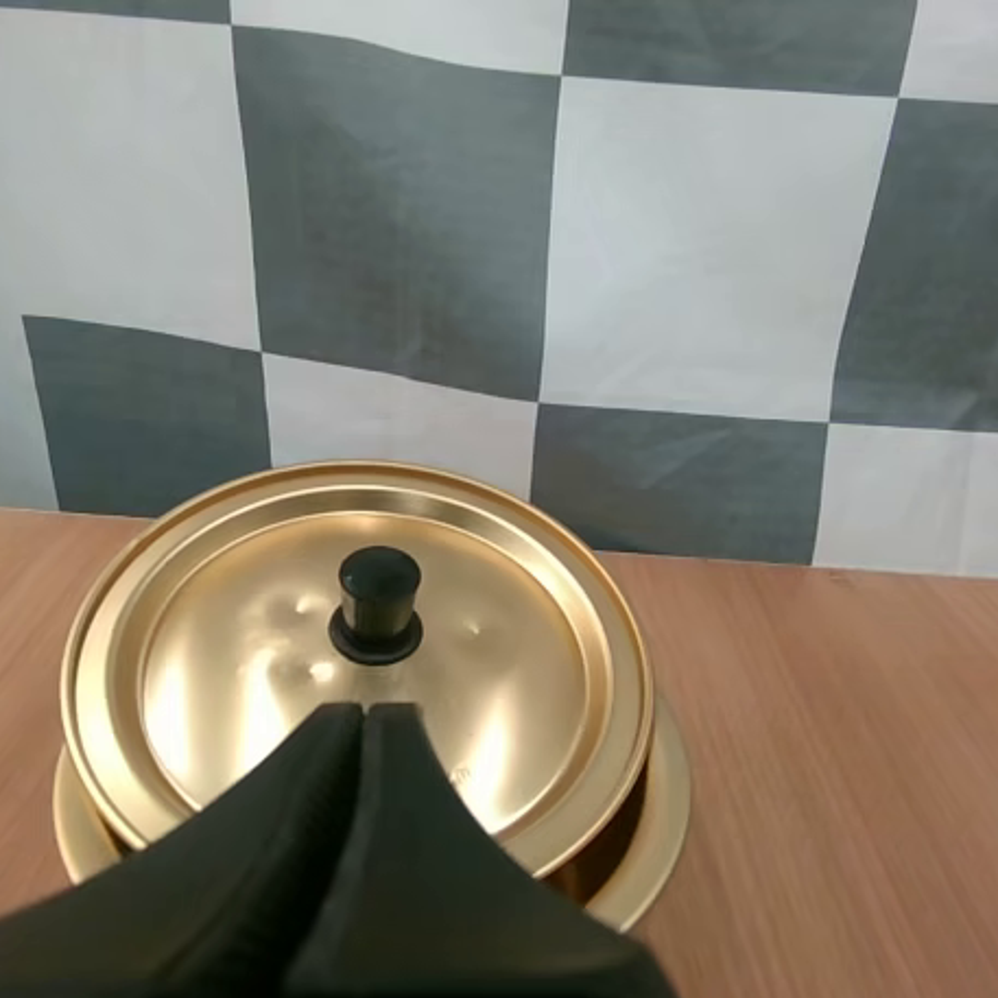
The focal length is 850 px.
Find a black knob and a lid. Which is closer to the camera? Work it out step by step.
Black knob: at (374, 627), depth: about 23.8 cm
Lid: at (302, 588), depth: about 27.0 cm
Depths: 23.8 < 27.0
Closer to the camera: black knob
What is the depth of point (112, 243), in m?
0.463
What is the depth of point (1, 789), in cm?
29.6
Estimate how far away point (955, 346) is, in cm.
43.3
